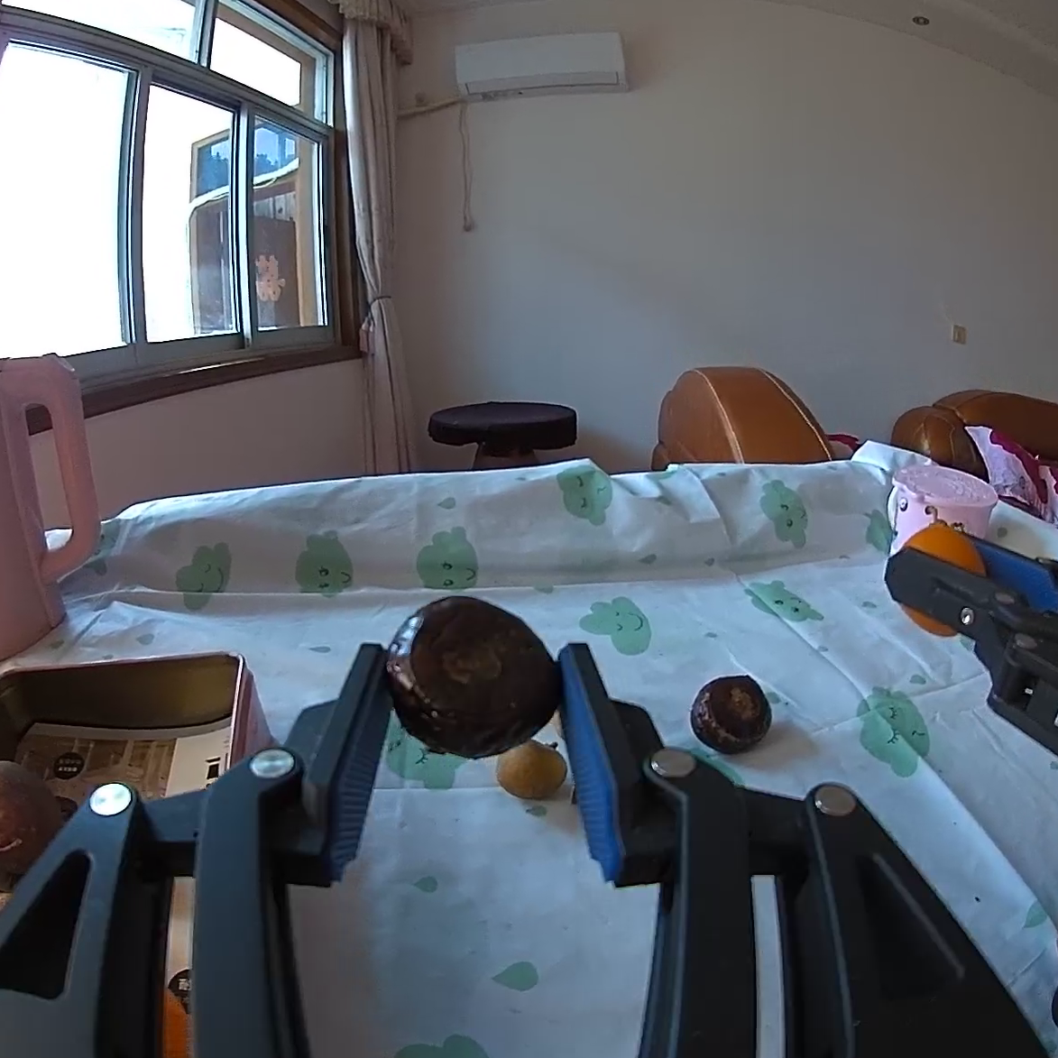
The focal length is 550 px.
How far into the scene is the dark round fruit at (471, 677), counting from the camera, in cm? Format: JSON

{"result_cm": 10.4}

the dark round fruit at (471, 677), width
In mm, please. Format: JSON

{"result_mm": 33}

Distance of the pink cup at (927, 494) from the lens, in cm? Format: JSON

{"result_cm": 31.8}

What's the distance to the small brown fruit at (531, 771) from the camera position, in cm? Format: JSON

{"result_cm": 19.9}

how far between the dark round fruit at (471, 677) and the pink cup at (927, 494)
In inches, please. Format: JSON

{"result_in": 16.3}

